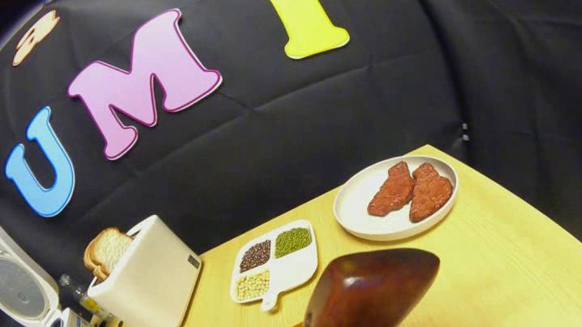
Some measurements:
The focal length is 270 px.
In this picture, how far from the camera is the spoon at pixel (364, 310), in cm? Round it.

5

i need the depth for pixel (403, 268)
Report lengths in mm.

53

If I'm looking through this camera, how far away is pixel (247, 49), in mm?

544

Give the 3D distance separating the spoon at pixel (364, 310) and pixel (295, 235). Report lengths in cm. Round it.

38

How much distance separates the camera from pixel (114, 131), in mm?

541

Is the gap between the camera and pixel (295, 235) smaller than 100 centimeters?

Yes

